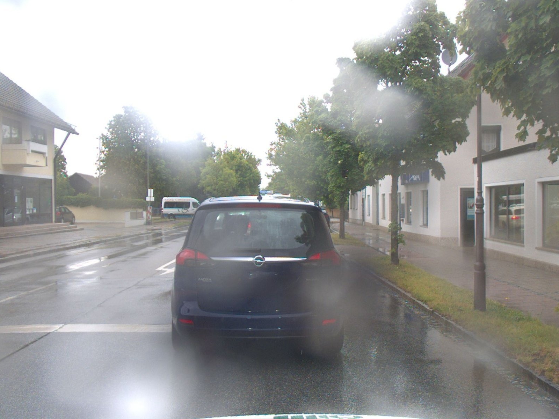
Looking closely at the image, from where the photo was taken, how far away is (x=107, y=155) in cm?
5294

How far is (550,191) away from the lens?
1385 centimetres

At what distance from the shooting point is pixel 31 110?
3235 centimetres

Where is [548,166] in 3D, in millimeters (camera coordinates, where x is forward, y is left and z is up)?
(13309, -6390, 981)

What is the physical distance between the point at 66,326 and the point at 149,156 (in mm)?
47970

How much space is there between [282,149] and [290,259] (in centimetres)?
5181

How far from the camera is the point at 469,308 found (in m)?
7.96

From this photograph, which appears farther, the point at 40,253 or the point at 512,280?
the point at 40,253

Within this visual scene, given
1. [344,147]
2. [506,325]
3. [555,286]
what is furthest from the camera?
[344,147]

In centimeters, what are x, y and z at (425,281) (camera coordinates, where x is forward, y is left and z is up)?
(1130, -294, -138)

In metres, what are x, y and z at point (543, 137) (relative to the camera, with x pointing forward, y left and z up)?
(5.40, -2.55, 0.66)

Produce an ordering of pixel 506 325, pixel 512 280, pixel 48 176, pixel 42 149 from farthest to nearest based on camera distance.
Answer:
1. pixel 48 176
2. pixel 42 149
3. pixel 512 280
4. pixel 506 325

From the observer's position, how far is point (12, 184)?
36.1m

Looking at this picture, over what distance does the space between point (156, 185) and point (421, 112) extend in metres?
42.6

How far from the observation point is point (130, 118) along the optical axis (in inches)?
2140

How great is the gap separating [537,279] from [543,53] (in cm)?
784

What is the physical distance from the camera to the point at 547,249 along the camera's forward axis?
43.9 feet

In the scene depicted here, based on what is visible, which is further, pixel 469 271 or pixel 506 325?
pixel 469 271

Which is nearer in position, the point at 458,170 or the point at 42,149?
the point at 458,170

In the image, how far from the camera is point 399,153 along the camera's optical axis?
44.5 feet

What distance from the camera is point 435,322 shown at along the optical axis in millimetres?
7812

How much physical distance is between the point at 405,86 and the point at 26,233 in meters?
23.0

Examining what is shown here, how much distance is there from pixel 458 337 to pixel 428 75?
7.45 m
